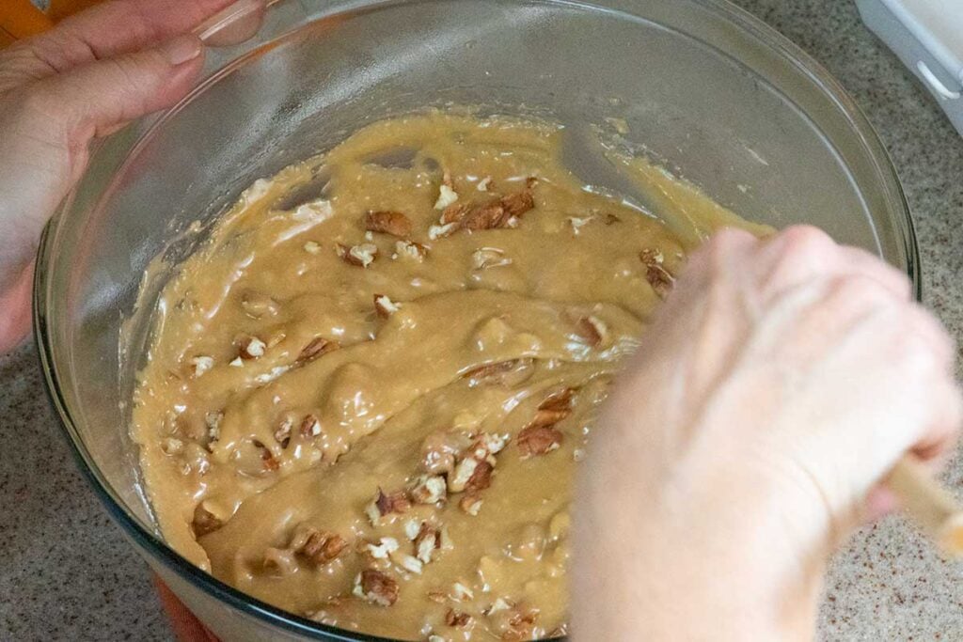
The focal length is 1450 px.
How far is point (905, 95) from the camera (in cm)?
44.4
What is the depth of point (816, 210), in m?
0.402
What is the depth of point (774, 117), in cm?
40.3
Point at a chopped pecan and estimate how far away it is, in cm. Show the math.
Location: (500, 373)
Opposite edges: (465, 377), (532, 367)
Size in pixels = sqrt((532 - 465)^2 + (377 - 367)^2) = 68 px
True size ≈ 1.9 cm
Depth = focal length * true size / size in pixels = 1450 * 1.9 / 68 = 40.5 cm
